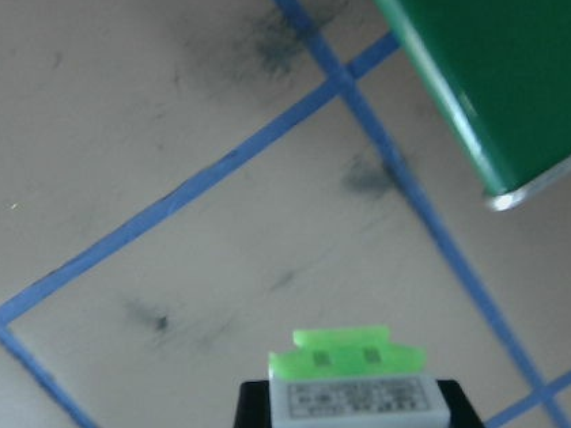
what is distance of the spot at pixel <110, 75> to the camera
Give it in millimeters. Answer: 329 millimeters
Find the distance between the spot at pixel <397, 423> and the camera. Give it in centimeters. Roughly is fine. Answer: 13 centimeters
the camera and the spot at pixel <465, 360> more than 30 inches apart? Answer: No
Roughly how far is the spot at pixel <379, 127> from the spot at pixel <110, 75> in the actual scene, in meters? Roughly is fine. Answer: 0.15 meters
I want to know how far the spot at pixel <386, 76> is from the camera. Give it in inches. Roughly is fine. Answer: 13 inches
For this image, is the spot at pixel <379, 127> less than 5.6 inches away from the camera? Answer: No
